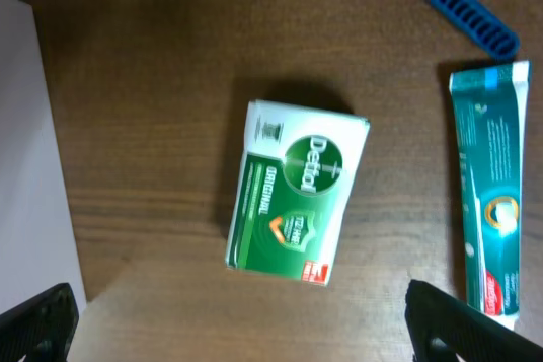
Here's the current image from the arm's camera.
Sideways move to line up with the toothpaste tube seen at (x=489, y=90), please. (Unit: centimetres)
The side-to-side move that centers the gripper on the toothpaste tube seen at (x=489, y=90) is 12.1 centimetres to the right.
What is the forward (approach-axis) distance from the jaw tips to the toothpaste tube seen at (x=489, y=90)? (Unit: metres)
Measured along the approach axis, the fingertips are short of the toothpaste tube seen at (x=489, y=90) by 0.087 metres.
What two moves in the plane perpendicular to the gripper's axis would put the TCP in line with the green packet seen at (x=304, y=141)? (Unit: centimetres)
The sideways and vertical offset from the gripper's axis to the green packet seen at (x=304, y=141) is 3.3 centimetres to the right and 2.4 centimetres up.
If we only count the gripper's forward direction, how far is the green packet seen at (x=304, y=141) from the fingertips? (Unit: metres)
The along-axis distance from the fingertips to the green packet seen at (x=304, y=141) works out to 0.076 metres.
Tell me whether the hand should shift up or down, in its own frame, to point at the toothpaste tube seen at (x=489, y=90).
To aim directly at the toothpaste tube seen at (x=489, y=90), the end effector must shift, in its own frame, up.
